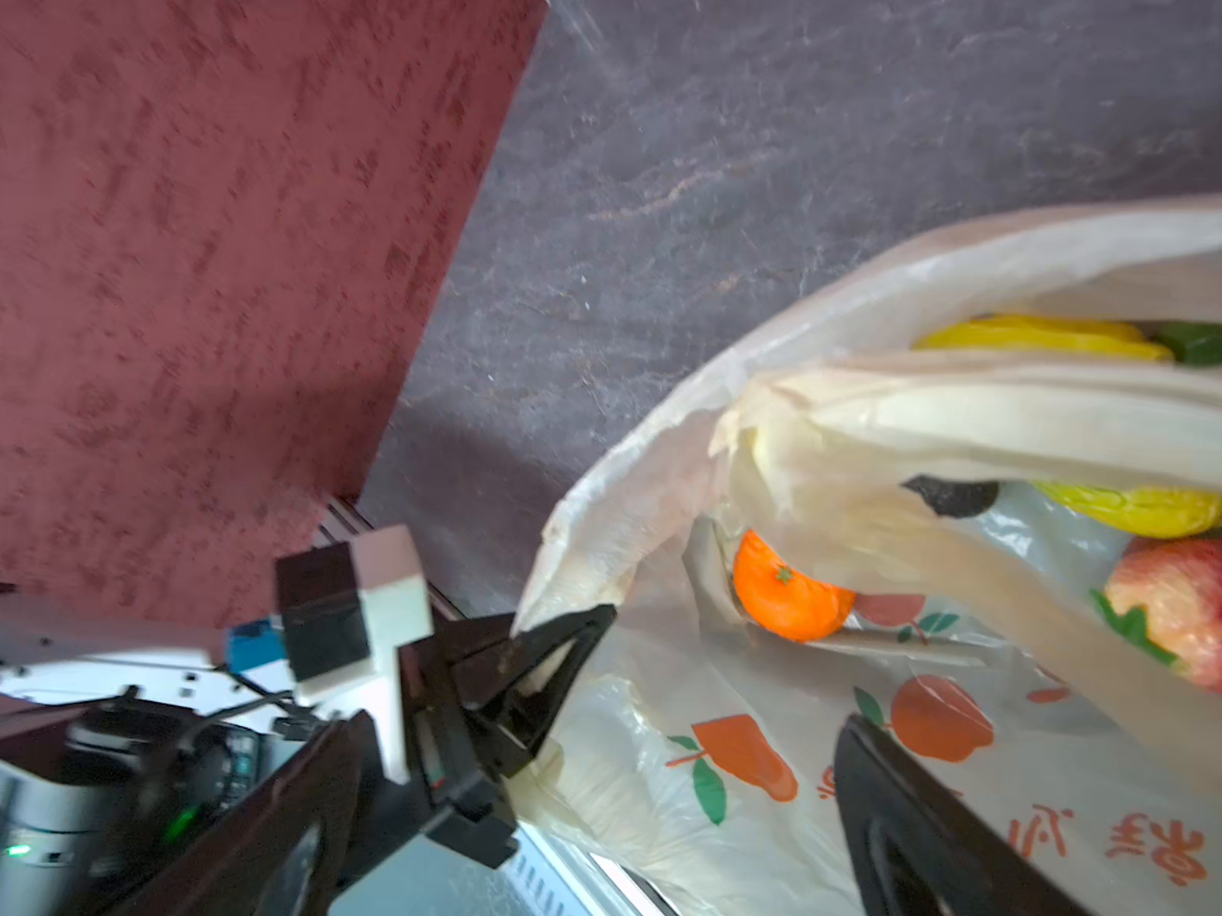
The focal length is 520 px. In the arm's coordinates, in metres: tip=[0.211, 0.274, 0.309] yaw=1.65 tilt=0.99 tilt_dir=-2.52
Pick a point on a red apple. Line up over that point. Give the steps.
Red apple: at (1205, 625)
Spot straight below the gripper: (879, 675)
Offset right in the image ≈ 0.130 m
Offset up in the image ≈ 0.023 m
Image right, in the arm's axes = (cos(yaw), sin(yaw)) = (cos(1.65), sin(1.65)) = (-0.079, 0.997)
Image up, in the arm's axes = (-sin(yaw), cos(yaw)) = (-0.997, -0.079)
Move = offset right * image right + offset up * image up = 0.130 * (-0.079, 0.997) + 0.023 * (-0.997, -0.079) = (-0.033, 0.128) m
New position = tip + move = (0.211, 0.274) + (-0.033, 0.128) = (0.178, 0.402) m
Distance to move = sqrt((-0.033)^2 + 0.128^2) = 0.132 m
Lined up already (within 0.02 m)? 0.132 >= 0.02, so no
